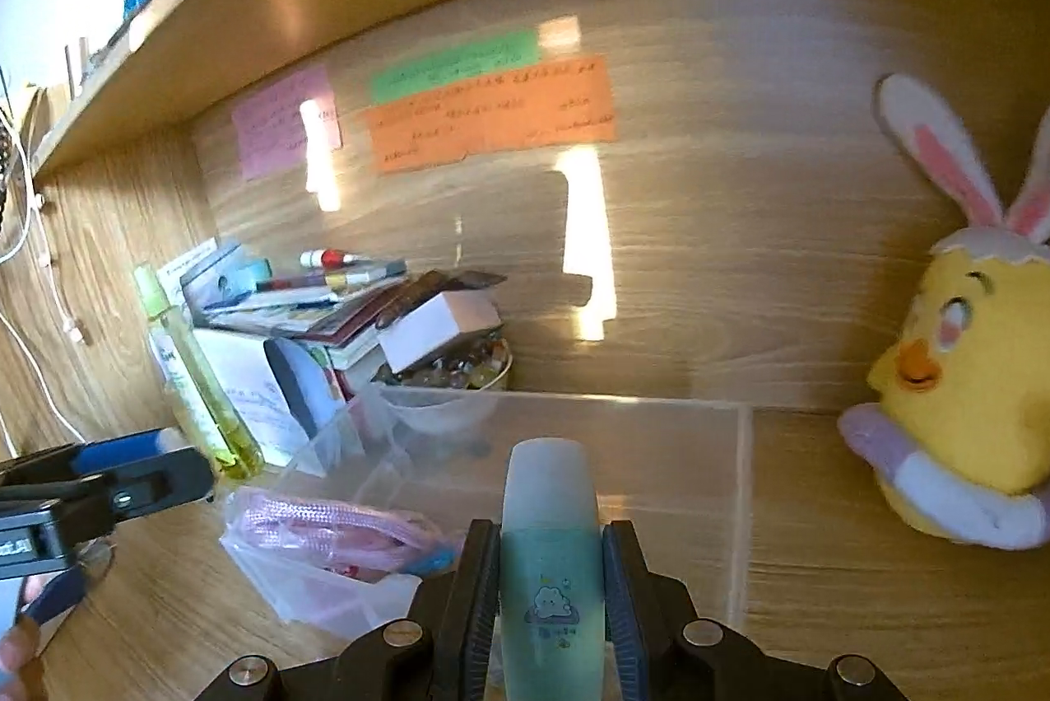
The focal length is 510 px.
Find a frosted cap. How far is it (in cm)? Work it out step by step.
Position in the image: (548, 481)
Opposite edges: (506, 484), (593, 483)
Apparent size = sqrt((593 - 506)**2 + (484 - 483)**2) = 87 px
Physical size ~ 2.2 cm
Depth = focal length * physical size / apparent size = 510 * 2.2 / 87 = 12.9 cm
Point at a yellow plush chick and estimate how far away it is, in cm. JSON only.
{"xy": [982, 380], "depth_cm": 17.0}
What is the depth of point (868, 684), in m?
0.06
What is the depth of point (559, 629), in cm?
10.3
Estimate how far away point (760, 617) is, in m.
0.23
